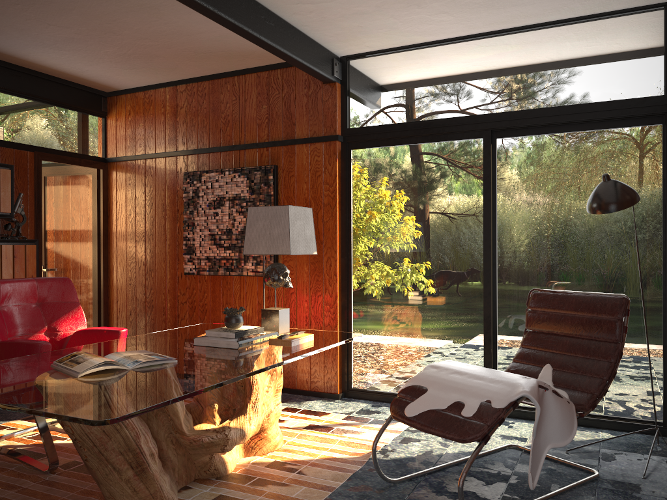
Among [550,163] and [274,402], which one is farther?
[550,163]

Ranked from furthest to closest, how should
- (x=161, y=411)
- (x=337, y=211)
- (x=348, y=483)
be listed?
(x=337, y=211) → (x=348, y=483) → (x=161, y=411)

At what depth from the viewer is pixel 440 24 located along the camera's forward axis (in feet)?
12.3

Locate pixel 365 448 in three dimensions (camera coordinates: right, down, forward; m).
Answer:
(0.18, 1.11, 3.23)

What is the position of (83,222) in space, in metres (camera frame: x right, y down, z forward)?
(-2.33, -0.26, 5.38)

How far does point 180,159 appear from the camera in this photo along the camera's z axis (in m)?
4.97

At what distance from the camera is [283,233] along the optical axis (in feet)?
10.5

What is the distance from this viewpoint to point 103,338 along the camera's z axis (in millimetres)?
3408

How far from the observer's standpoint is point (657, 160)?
11.5 ft

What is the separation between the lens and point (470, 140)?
3.95m

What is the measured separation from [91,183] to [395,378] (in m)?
3.32

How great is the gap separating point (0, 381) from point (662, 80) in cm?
377

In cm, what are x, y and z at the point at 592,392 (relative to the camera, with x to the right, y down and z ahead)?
(126, 70, 282)

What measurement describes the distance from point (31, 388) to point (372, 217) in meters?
2.71

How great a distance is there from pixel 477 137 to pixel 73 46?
293cm

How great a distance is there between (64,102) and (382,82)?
2.75 metres

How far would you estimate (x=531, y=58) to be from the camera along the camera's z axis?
3.77m

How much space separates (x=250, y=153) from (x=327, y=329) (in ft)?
5.06

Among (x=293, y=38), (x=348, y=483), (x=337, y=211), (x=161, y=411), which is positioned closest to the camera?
(x=161, y=411)

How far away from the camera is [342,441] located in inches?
131

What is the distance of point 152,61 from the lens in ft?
14.6

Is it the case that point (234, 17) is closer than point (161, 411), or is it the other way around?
point (161, 411)

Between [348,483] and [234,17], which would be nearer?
[348,483]
